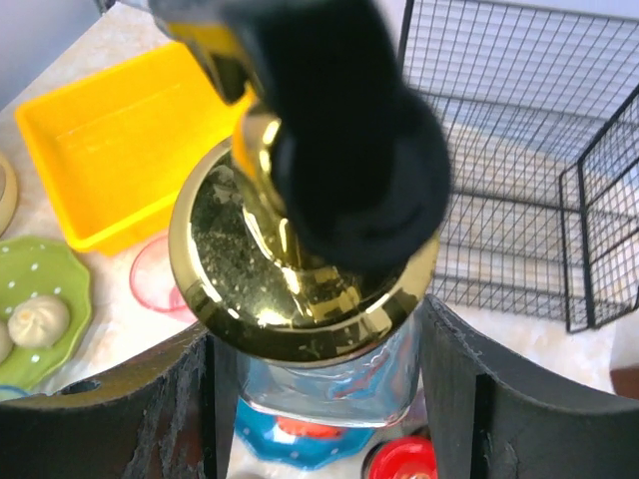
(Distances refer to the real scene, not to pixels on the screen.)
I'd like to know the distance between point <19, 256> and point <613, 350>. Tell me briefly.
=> I'd say 71.4cm.
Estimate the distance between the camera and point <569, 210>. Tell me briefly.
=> Point <569, 210> sits about 54.2cm away.
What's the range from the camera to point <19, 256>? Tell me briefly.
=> 54.0cm, roughly.
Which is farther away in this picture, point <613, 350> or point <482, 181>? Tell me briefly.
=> Point <482, 181> is deeper.
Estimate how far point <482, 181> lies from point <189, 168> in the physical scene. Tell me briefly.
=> Just about 40.1cm.
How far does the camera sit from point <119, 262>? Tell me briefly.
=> Looks like 54.6cm.
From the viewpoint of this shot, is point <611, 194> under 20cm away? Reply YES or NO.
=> NO
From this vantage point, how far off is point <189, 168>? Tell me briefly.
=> Roughly 60.2cm from the viewpoint.
